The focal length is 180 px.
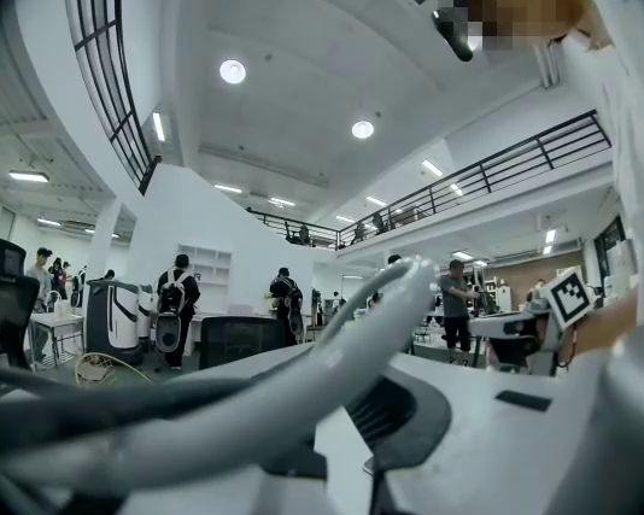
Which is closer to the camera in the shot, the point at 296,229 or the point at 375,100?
the point at 375,100

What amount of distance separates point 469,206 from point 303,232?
5.25 meters

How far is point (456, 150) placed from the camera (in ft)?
10.89

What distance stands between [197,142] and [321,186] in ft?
16.38

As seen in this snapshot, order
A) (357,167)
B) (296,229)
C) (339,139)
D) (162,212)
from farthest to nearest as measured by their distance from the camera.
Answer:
1. (296,229)
2. (357,167)
3. (339,139)
4. (162,212)

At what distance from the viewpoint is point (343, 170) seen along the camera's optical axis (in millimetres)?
6507

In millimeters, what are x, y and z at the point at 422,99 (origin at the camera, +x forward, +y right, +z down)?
(3320, 2562, -4038)

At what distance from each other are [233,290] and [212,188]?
2.27 metres

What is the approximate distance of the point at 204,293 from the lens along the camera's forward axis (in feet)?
10.12

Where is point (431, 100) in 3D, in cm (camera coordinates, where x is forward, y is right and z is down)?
(329.0, 279.9, -403.5)

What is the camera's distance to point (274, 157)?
5.92m

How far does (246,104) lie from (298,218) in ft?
18.04

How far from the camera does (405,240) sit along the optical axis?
4143 mm

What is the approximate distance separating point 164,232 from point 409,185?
772.8 cm

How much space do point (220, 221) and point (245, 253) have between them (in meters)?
0.88

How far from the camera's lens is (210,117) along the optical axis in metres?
4.16

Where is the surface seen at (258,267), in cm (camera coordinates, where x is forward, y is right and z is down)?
(379.3, -135.9, 21.3)

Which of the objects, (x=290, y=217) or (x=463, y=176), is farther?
(x=290, y=217)

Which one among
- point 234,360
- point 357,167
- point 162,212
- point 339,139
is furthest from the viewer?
point 357,167

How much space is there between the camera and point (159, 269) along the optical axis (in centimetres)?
273.6

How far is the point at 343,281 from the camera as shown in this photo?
6.67 meters

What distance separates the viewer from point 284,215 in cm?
855.3

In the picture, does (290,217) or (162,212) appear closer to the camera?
(162,212)
